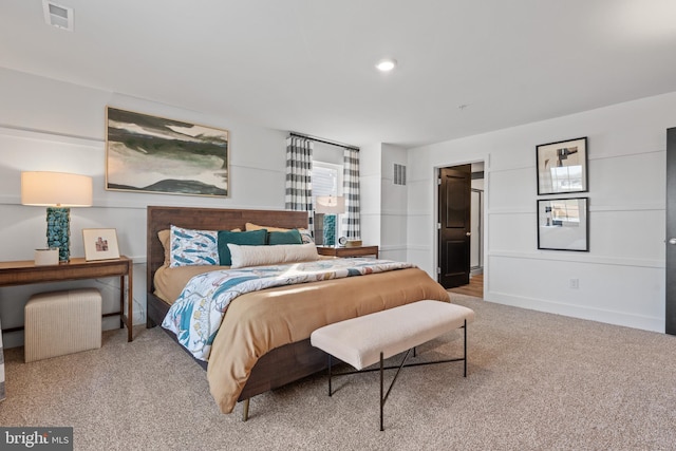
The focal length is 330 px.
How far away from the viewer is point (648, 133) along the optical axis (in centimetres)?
341

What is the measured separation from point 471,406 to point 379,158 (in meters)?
3.91

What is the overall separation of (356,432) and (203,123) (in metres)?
3.61

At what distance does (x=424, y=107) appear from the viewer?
3.67 meters

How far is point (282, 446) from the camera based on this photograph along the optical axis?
5.21 ft

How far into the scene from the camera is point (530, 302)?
4.25m

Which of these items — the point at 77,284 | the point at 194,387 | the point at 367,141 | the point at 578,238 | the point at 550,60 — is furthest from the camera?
the point at 367,141

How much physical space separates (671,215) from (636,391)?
208 cm

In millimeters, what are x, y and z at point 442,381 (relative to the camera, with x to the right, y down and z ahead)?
(711, 1068, 2234)

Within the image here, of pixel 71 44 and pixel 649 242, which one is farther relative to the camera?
pixel 649 242

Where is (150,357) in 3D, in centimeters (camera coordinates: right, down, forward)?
(-151, 106, 263)

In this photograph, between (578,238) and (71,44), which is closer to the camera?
(71,44)

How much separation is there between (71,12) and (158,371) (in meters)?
2.47

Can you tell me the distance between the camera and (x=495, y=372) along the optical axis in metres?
2.38

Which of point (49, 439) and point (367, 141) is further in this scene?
point (367, 141)

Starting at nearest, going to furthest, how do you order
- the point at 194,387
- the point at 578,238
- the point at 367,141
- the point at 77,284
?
the point at 194,387, the point at 77,284, the point at 578,238, the point at 367,141

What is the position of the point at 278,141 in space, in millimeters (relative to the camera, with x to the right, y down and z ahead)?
(-832, -1178, 4559)

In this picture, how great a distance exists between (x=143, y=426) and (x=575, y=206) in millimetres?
4559

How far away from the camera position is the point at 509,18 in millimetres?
2102

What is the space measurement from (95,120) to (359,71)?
263cm

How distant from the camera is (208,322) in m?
2.00

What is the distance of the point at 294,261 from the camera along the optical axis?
340 cm

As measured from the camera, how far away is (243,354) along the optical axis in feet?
5.69
